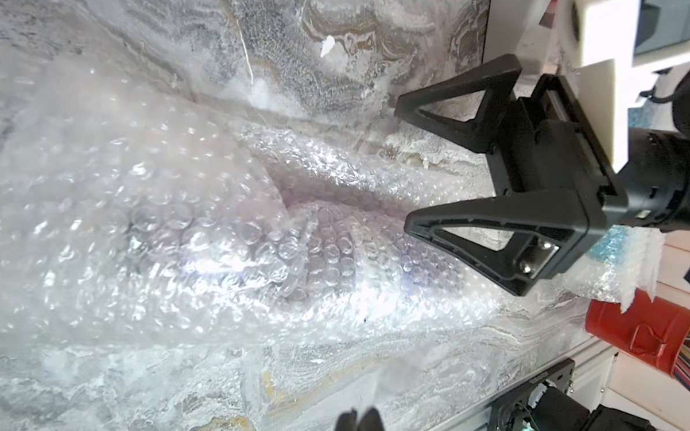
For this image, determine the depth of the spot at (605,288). 0.443 metres.
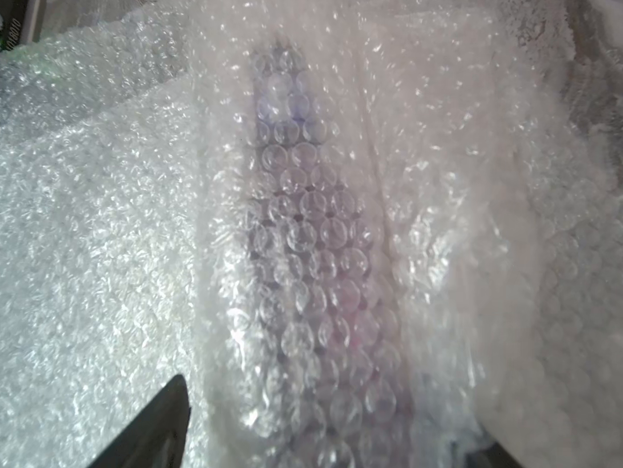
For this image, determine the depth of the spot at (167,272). 0.161 metres.
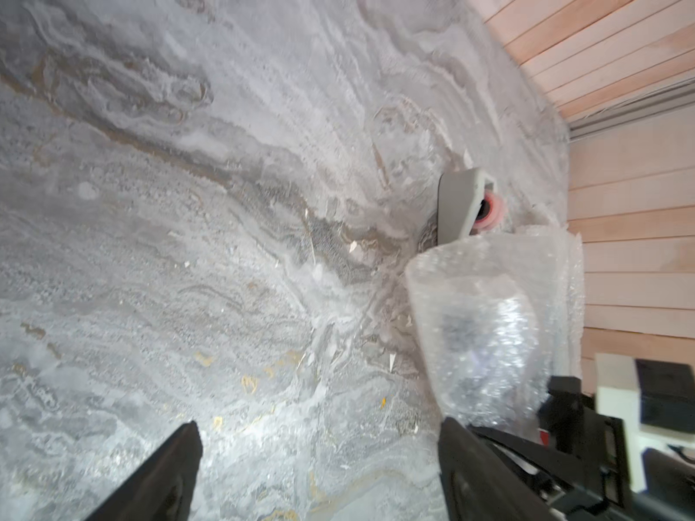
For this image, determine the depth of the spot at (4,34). 0.144 metres.
